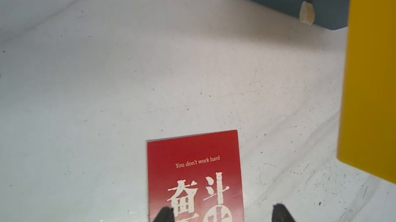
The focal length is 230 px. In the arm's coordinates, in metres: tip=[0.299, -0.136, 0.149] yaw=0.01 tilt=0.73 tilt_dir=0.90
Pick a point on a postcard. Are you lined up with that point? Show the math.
Postcard: pixel (195, 198)
Going straight down, the gripper lands at: (146, 154)
Offset right in the image ≈ 0.051 m
Offset up in the image ≈ -0.045 m
Image right, in the arm's axes = (cos(yaw), sin(yaw)) = (cos(0.01), sin(0.01)) = (1.000, 0.010)
Image up, in the arm's axes = (-sin(yaw), cos(yaw)) = (-0.010, 1.000)
Move = offset right × image right + offset up × image up = 0.051 × (1.000, 0.010) + (-0.045) × (-0.010, 1.000) = (0.051, -0.044) m
New position = tip + move = (0.299, -0.136) + (0.051, -0.044) = (0.350, -0.180) m
Distance to move = √(0.051² + (-0.044)²) = 0.067 m
Lined up (within 0.02 m)? 0.067 ≥ 0.02, so no
